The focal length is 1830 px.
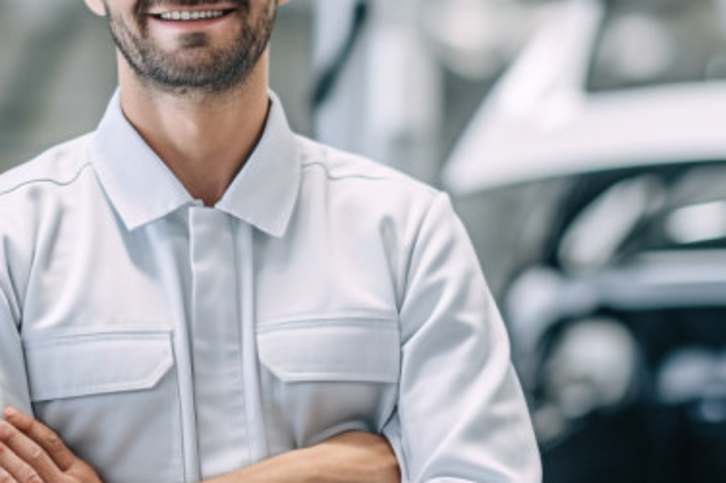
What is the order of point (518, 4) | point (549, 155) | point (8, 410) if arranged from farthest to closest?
point (518, 4) → point (549, 155) → point (8, 410)

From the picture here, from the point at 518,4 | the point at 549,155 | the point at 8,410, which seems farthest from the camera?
the point at 518,4

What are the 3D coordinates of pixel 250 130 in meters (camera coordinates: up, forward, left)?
(0.12, 1.90, 0.12)

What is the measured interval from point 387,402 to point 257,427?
0.47ft

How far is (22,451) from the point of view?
173 cm

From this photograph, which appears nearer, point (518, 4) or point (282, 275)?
point (282, 275)

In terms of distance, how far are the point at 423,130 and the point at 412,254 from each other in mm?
3639

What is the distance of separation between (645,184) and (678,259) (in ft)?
1.05

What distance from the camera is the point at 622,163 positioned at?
4.49 meters

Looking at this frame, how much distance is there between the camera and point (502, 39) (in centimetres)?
1552

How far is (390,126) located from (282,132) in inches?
134

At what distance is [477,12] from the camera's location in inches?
613

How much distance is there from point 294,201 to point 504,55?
13.8m

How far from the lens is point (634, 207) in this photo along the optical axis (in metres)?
5.07

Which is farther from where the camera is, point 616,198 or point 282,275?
point 616,198

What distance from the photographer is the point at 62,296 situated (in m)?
1.80

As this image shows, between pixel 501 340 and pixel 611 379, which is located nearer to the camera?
pixel 501 340

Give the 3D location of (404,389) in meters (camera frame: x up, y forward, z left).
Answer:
(-0.15, 1.85, -0.04)

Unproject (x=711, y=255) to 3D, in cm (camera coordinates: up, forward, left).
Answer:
(-4, 483, -92)

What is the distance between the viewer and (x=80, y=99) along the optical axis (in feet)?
33.8

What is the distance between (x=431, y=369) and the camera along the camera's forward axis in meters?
1.84

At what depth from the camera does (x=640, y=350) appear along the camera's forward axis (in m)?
5.10

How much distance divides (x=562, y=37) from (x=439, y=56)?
9369 mm
